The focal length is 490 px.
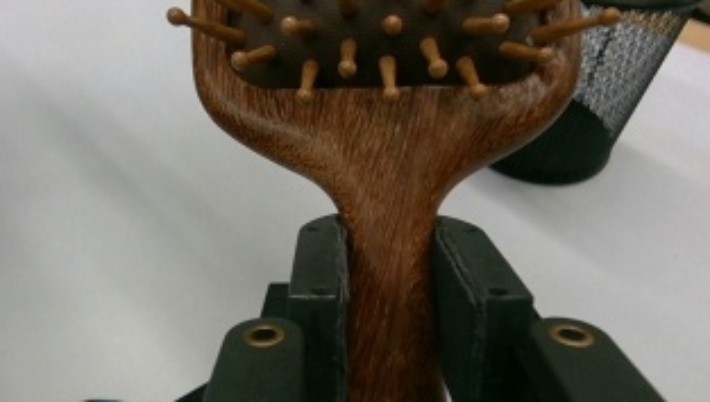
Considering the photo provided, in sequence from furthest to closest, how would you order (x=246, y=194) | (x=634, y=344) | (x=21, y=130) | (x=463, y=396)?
(x=21, y=130) > (x=246, y=194) > (x=634, y=344) > (x=463, y=396)

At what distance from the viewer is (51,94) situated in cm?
29.2

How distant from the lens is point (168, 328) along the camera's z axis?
189 mm

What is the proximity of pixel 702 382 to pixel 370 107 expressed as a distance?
18.0cm

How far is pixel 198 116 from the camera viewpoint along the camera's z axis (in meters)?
0.28

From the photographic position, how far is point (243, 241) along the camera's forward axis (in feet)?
0.73

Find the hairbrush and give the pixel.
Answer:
(386,103)

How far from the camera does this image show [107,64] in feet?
1.04

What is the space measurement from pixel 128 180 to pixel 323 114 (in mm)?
190

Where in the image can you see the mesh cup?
(604,80)

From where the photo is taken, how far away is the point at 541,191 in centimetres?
25.2

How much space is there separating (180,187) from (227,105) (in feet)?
0.55

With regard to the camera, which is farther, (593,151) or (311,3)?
(593,151)

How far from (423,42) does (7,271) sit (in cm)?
20.6

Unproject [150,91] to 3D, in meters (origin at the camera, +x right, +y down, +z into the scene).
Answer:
(-0.123, -0.065, 0.297)

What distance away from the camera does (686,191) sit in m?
0.26

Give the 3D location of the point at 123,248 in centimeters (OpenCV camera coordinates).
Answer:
(-10.3, 2.1, 21.6)

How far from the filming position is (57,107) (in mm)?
283

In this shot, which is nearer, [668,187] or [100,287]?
[100,287]
